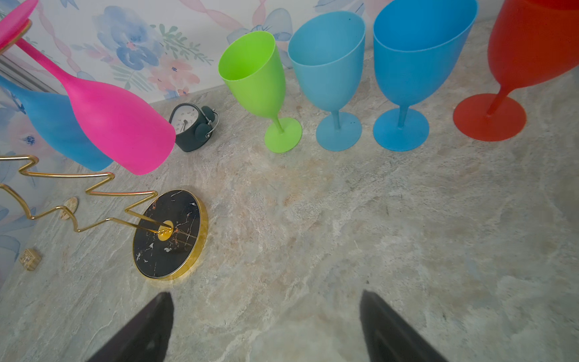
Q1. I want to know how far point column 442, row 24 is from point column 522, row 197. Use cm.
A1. 20.7cm

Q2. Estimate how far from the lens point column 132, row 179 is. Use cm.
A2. 50.0cm

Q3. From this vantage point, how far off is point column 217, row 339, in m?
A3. 0.313m

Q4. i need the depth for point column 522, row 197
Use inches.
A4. 11.5in

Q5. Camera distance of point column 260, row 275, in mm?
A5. 333mm

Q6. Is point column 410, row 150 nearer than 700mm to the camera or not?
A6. yep

